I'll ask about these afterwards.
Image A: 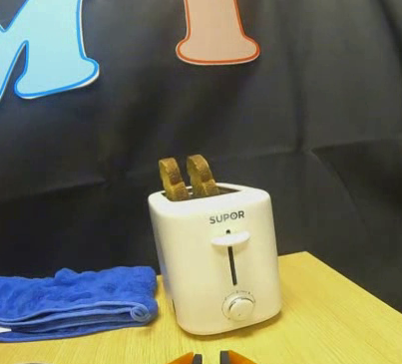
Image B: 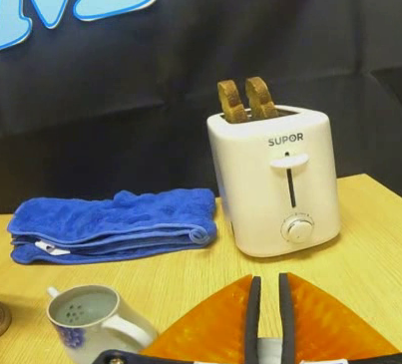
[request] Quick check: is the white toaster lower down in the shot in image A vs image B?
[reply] Yes.
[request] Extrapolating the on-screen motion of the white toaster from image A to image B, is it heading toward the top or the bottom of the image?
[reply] The top.
